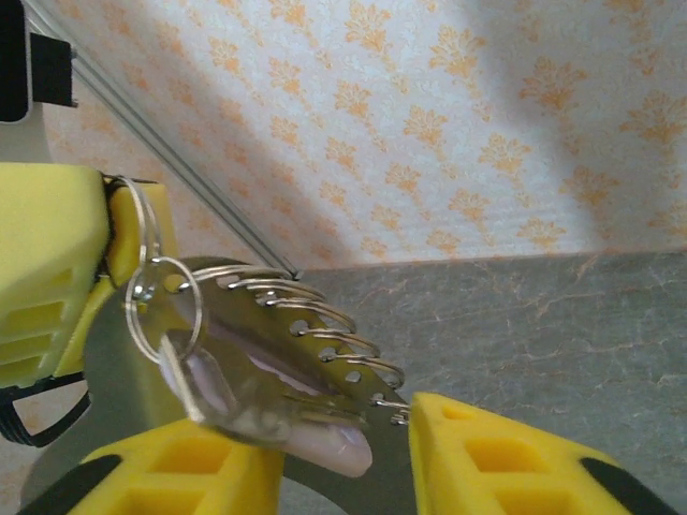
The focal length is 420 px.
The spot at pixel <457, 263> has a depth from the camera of 63 centimeters.
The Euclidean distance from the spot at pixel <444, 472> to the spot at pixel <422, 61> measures 43 centimeters.
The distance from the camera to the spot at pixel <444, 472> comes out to 6 centimeters.
